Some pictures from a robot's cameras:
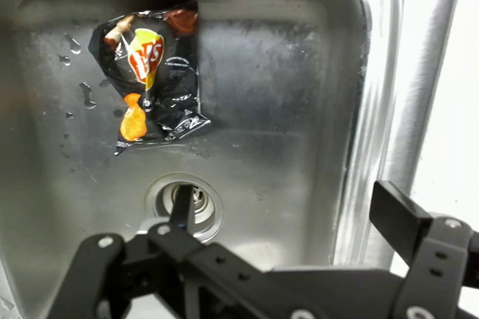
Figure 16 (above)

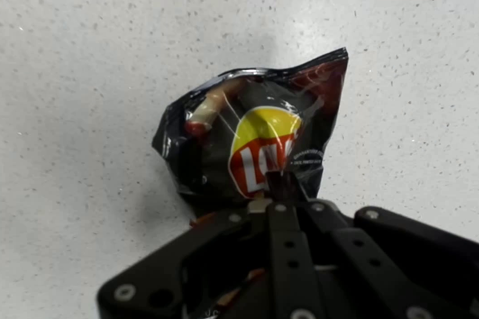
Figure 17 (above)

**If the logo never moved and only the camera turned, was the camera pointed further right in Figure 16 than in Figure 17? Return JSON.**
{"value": "yes"}

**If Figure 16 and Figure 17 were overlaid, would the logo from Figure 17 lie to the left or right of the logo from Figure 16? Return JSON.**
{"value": "right"}

